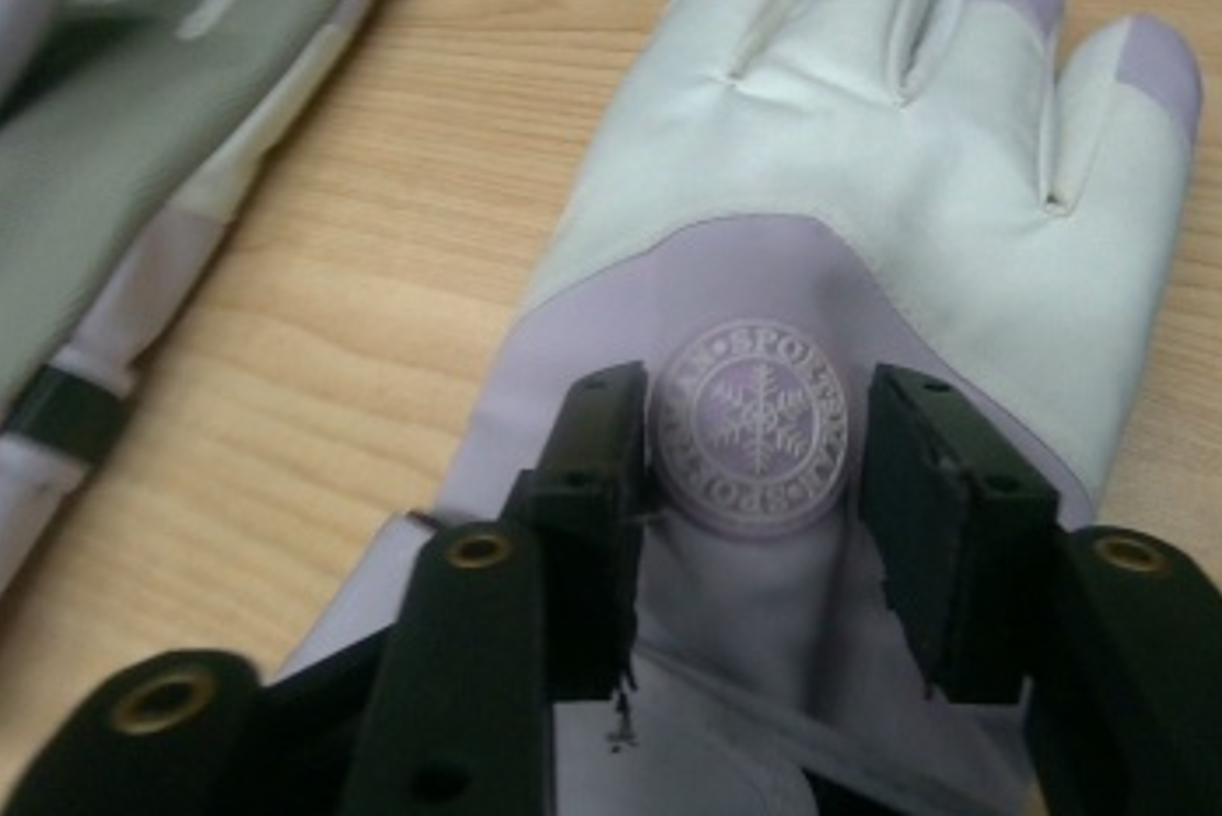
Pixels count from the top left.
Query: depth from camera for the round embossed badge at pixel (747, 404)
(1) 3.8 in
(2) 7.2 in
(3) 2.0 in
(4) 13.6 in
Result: 1
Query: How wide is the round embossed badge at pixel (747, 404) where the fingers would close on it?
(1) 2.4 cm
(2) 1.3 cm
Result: 1
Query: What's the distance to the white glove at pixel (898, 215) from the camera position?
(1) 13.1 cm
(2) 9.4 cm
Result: 1
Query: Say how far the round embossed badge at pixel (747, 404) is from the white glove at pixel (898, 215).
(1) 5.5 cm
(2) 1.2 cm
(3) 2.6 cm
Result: 1
